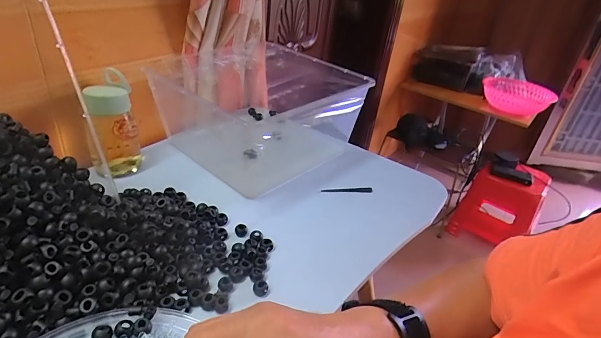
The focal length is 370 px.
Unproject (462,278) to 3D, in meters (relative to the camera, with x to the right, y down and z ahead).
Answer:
(0.154, 0.105, 0.352)

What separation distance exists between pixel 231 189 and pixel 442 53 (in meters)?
1.495

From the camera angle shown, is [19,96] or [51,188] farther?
[19,96]

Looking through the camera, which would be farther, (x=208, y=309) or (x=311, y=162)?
(x=311, y=162)

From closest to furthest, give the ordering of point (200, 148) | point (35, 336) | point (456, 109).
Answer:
point (35, 336) → point (200, 148) → point (456, 109)

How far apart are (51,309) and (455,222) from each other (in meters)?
1.527

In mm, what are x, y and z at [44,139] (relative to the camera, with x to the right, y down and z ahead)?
(-307, -36, 442)

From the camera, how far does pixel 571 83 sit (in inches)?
73.73

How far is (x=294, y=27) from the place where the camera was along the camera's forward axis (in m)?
1.480

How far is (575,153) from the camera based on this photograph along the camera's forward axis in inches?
78.98

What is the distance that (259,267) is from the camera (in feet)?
1.482

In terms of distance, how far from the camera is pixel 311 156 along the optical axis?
70.2 cm

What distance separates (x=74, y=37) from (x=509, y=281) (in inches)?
24.58

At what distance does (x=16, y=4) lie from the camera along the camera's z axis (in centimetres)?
45.7

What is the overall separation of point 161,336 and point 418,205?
438 millimetres

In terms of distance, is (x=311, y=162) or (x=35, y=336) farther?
(x=311, y=162)

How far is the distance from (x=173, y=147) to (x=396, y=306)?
52.9cm

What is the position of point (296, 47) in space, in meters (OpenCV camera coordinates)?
(-0.016, -0.458, 1.394)

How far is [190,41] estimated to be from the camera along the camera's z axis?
70.6cm

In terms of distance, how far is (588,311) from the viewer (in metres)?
0.216

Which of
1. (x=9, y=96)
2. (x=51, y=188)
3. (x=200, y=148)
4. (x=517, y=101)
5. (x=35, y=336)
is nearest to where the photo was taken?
(x=35, y=336)

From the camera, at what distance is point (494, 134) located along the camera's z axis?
5.850 feet

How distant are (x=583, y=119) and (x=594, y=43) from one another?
375 millimetres
